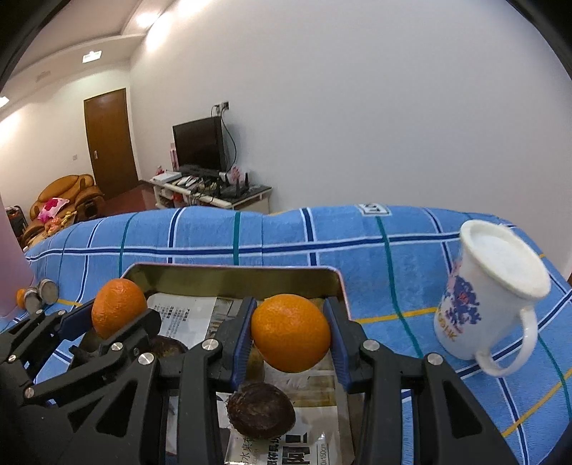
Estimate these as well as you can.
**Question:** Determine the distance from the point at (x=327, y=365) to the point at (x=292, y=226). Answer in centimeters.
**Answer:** The distance is about 13.6 centimeters.

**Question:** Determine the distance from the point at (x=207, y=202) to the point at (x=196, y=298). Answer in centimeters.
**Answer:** The distance is about 132.6 centimeters.

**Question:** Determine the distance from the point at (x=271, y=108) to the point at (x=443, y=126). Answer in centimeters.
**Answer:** The distance is about 101.4 centimeters.

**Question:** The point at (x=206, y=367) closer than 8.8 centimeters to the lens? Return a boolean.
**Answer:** true

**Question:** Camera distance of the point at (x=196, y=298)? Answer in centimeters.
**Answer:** It's 20.2 centimeters away.

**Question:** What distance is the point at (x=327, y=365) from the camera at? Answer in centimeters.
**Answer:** I'd estimate 14.7 centimeters.

